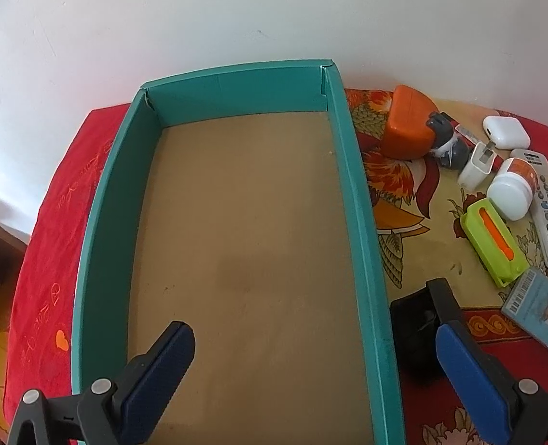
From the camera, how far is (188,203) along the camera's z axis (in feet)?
0.779

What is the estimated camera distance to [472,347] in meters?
0.073

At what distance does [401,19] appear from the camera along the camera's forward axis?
0.206 meters

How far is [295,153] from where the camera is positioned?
0.249 meters

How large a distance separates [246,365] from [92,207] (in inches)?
6.00

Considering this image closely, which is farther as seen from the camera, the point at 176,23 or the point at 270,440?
the point at 176,23

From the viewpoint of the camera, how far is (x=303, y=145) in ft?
0.828

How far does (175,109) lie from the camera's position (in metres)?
0.267

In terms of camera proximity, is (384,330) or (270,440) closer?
(384,330)

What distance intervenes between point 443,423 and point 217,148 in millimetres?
285

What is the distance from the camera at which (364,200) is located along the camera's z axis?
6.36 inches

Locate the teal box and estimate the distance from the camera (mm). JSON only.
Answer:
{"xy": [101, 252], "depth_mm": 176}

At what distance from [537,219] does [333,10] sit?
10.50 inches

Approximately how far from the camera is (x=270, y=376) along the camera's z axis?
17.2 centimetres

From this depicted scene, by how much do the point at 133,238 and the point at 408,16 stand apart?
308 mm

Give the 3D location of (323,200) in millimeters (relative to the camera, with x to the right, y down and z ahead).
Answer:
(38, -17, 225)

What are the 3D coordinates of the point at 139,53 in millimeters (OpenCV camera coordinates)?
(-153, -184, 262)

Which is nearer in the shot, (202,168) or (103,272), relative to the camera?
(103,272)
